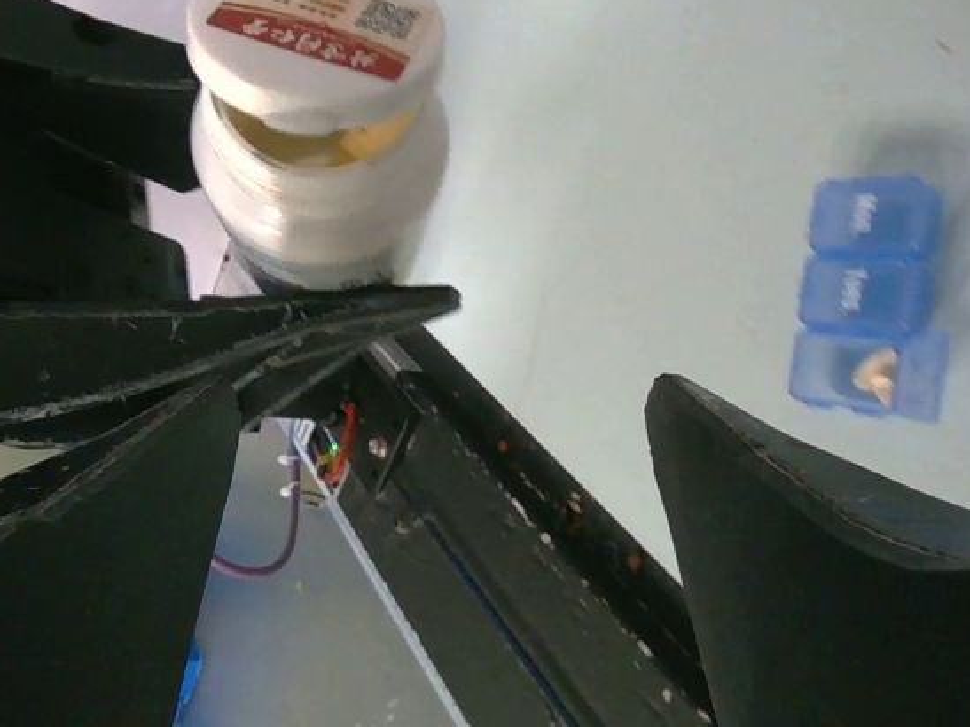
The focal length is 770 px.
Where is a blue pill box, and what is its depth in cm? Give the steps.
Location: (878, 211)
Opposite edges: (876, 176), (876, 256)
Size in pixels = 256 - 176 = 80 px
True size ~ 3.0 cm
Depth = focal length * true size / size in pixels = 770 * 3.0 / 80 = 28.9 cm
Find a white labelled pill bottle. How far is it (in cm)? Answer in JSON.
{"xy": [320, 125], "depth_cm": 11.3}
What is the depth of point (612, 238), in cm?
40.4
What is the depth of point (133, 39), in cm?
17.5
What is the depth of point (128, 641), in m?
0.099
